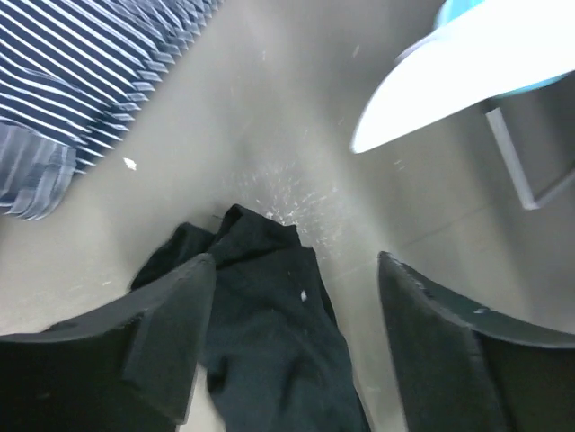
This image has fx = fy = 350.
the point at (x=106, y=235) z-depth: 200 mm
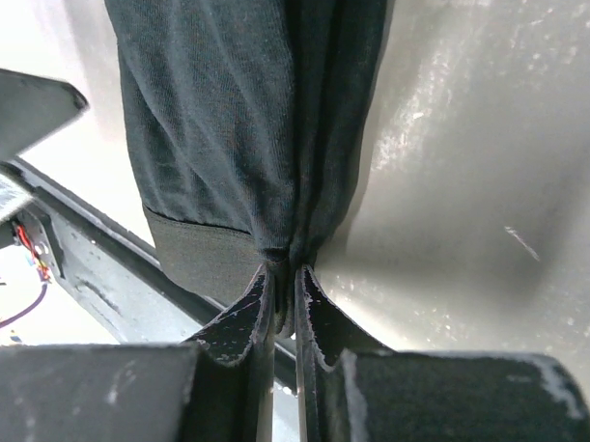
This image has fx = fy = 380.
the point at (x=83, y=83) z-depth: 210 mm
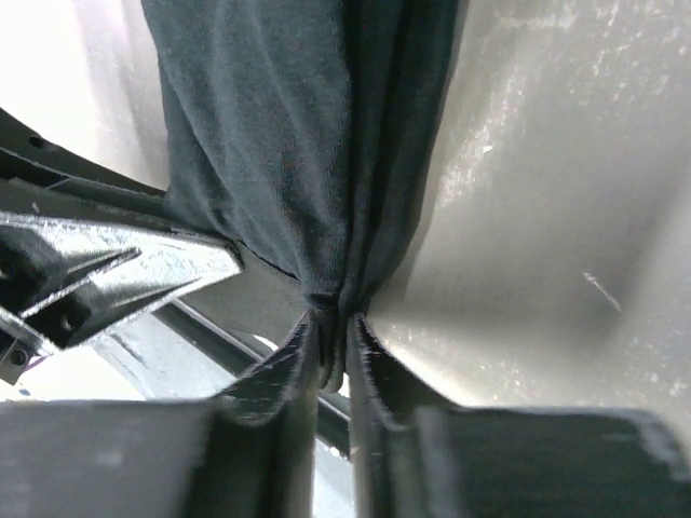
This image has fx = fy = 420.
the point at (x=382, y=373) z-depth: 90 mm
